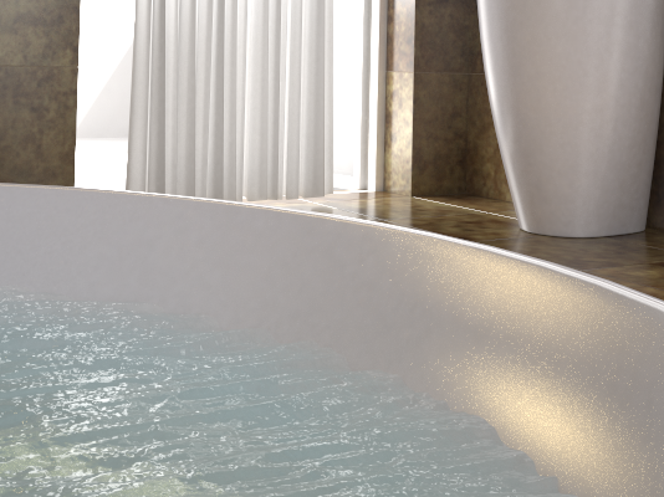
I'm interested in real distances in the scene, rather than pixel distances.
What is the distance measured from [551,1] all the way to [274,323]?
4.38 ft

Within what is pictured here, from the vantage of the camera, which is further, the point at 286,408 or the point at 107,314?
the point at 107,314

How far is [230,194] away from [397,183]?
628 millimetres

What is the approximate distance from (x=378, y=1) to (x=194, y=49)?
741 mm

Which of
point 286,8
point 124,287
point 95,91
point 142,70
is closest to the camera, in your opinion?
point 124,287

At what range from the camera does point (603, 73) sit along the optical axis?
234 cm

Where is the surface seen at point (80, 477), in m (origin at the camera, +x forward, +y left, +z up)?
(0.85, 0.19, -0.17)

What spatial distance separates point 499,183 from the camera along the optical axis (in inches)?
122

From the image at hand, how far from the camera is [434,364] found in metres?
1.08

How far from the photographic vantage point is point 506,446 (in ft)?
3.12

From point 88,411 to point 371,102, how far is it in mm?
2333

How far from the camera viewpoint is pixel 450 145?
3.18 m

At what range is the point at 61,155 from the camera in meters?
2.56

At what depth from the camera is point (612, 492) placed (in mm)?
810

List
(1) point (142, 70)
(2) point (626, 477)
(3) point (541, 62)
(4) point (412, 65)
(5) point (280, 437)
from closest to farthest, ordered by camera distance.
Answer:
(2) point (626, 477) < (5) point (280, 437) < (3) point (541, 62) < (1) point (142, 70) < (4) point (412, 65)

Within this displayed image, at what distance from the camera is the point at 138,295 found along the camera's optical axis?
4.49ft

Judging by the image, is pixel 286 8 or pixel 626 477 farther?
pixel 286 8

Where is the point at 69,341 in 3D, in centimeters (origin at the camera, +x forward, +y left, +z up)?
(119, 28, -10)

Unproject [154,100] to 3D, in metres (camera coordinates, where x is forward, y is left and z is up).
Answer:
(2.59, 0.43, 0.36)

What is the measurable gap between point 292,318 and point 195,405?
251mm

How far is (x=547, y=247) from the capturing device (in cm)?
236

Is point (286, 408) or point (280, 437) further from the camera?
point (286, 408)

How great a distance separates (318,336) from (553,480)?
1.27ft
